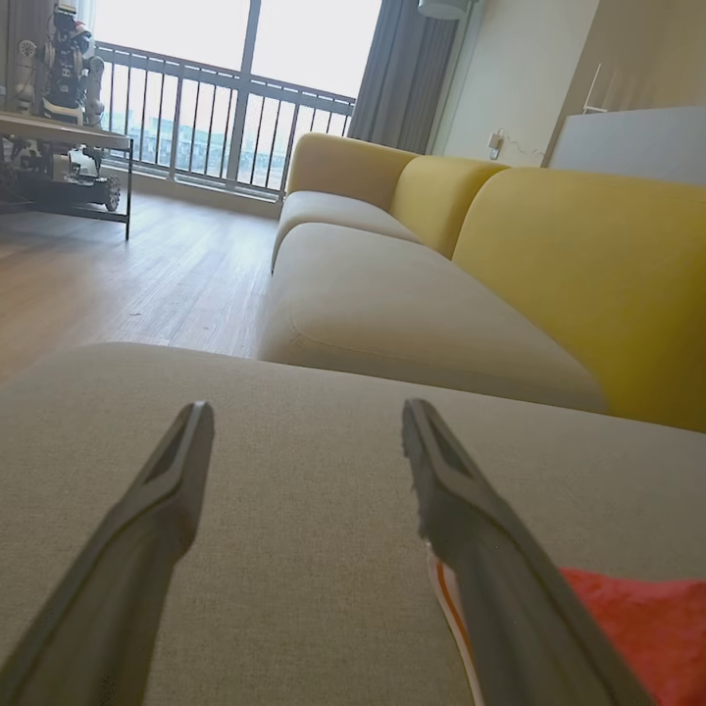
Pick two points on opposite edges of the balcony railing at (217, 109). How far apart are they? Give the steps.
Real size: about 85.3 cm
Endpoints: (202, 182), (226, 69)
Apparent size = sqrt((226 - 202)^2 + (182 - 69)^2) = 116 px
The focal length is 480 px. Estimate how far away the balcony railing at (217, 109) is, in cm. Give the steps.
Depth = focal length * real size / apparent size = 480 * 85.3 / 116 = 353.0 cm
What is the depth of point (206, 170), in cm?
390.0
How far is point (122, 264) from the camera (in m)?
1.955
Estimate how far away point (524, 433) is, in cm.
46.0
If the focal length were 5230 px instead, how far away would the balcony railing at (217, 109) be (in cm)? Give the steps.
Depth = focal length * real size / apparent size = 5230 * 85.3 / 116 = 3845.9 cm
